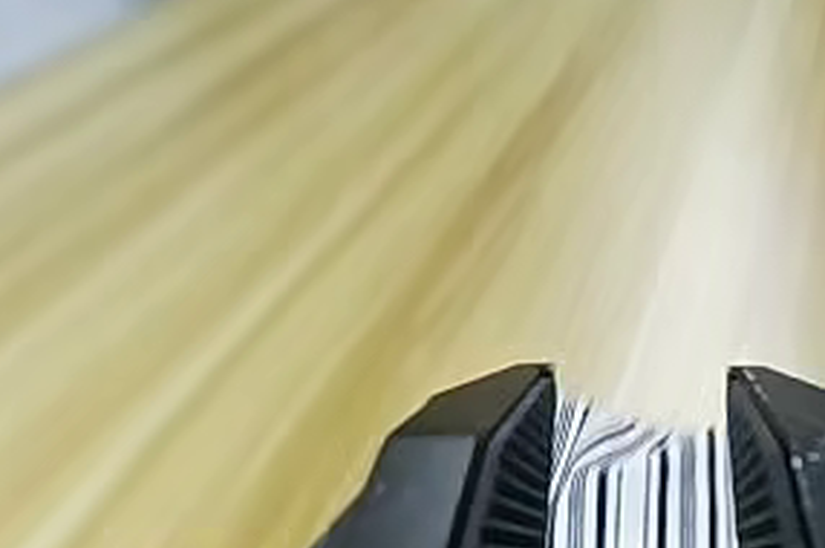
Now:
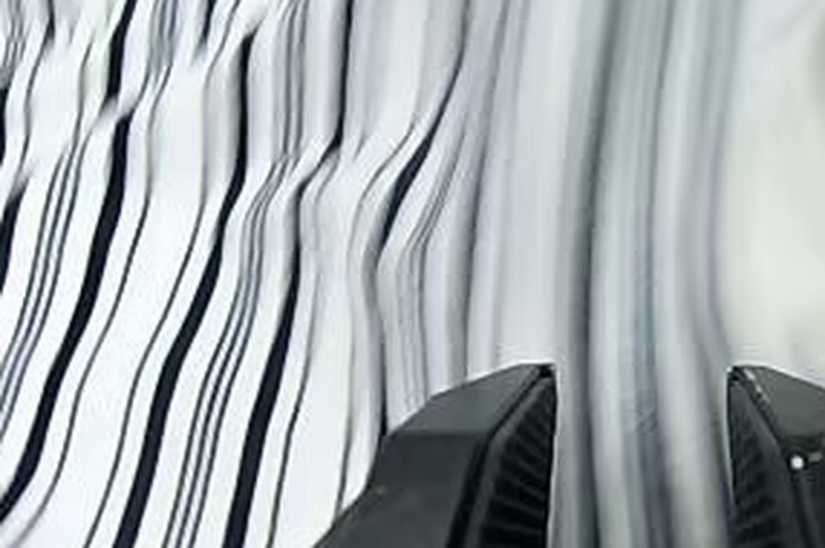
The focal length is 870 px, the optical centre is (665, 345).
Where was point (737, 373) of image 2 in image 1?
on the gripper
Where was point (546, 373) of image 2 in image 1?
on the gripper
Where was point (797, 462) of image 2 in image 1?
on the gripper
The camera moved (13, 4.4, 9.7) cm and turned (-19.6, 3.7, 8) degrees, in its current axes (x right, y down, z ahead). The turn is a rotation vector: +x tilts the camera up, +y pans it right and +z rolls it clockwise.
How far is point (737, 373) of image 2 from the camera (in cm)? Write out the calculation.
Match in image 1: it moves with the camera, so can't triangulate
Depth: about 9.4 cm
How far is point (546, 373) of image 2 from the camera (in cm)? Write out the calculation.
Match in image 1: it moves with the camera, so can't triangulate
Depth: about 10.0 cm
